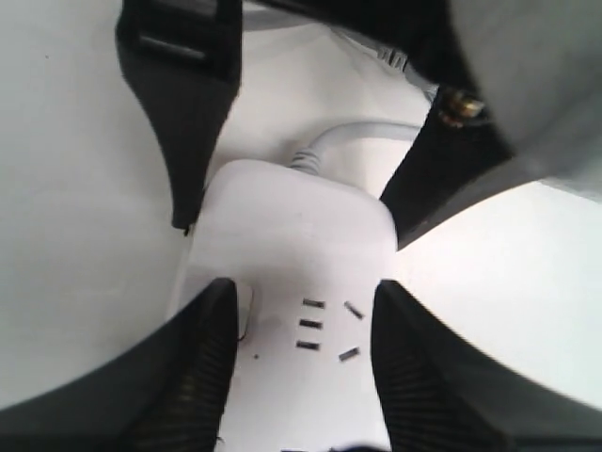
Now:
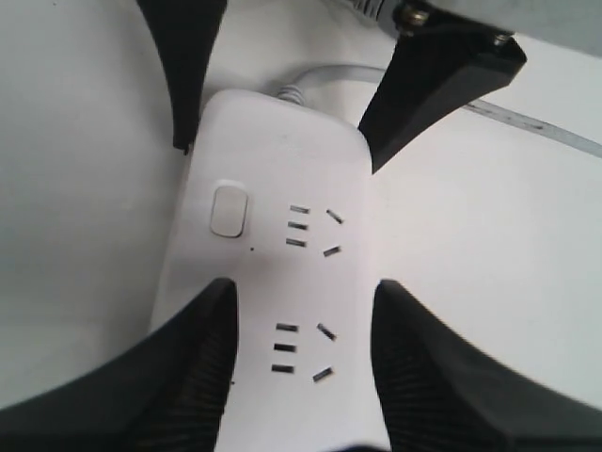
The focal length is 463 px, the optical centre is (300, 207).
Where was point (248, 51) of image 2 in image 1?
[262, 107]
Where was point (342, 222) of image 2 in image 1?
[362, 317]
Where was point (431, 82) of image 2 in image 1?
[471, 166]
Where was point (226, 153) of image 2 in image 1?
[231, 237]
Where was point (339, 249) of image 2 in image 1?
[358, 350]
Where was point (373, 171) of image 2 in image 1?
[398, 249]
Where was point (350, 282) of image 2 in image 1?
[370, 392]
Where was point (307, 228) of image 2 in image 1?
[321, 326]
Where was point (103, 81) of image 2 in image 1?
[100, 144]
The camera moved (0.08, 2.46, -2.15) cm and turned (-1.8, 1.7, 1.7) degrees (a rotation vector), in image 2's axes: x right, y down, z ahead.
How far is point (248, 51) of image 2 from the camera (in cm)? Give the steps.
In image 1: (262, 107)
Lens distortion: small
Corrected for the turn = (262, 107) rotated by (1.8, -1.7, -1.7) degrees = (245, 93)
Shift in y = 93 - 51 = 42 px
Pixels from centre = 93 - 207 = -114 px
Depth = (focal length * move down - pixels from centre * move ahead) / shift = (463 * 2.46 - (-114) * (-2.15)) / 42 = (1138.98 - 245.1) / 42 = 893.88 / 42 = 21.3 cm
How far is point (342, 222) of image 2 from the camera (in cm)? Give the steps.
In image 1: (362, 317)
Lens distortion: small
Corrected for the turn = (362, 317) rotated by (1.8, -1.7, -1.7) degrees = (351, 300)
Shift in y = 300 - 222 = 78 px
Pixels from centre = 300 - 207 = 93 px
Depth = (focal length * move down - pixels from centre * move ahead) / shift = (463 * 2.46 - 93 * (-2.15)) / 78 = (1138.98 - (-199.95)) / 78 = 1338.93 / 78 = 17.2 cm
